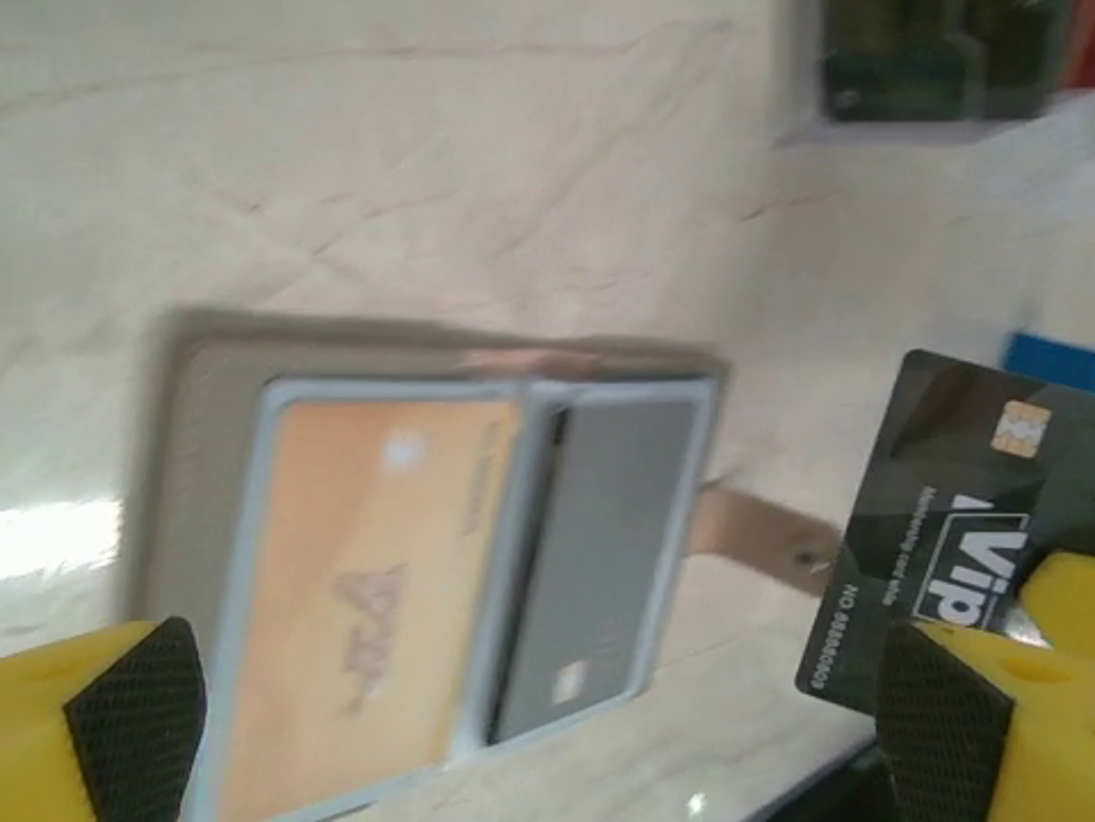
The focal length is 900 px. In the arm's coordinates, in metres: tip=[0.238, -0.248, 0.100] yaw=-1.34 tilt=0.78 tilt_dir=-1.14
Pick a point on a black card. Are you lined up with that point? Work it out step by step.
Black card: at (988, 514)
Where the gripper would land if lowered vertically: (190, 433)
Error right in the picture ≈ 0.135 m
Error up in the picture ≈ -0.035 m
Picture right, in the arm's axes = (cos(yaw), sin(yaw)) = (cos(-1.34), sin(-1.34)) = (0.229, -0.973)
Picture up, in the arm's axes = (-sin(yaw), cos(yaw)) = (0.973, 0.229)
Move = error right * picture right + error up * picture up = 0.135 * (0.229, -0.973) + (-0.035) * (0.973, 0.229) = (-0.003, -0.139) m
New position = tip + move = (0.238, -0.248) + (-0.003, -0.139) = (0.235, -0.387) m
Distance to move = sqrt((-0.003)^2 + (-0.139)^2) = 0.139 m
Lined up (within 0.02 m)? 0.139 >= 0.02, so no
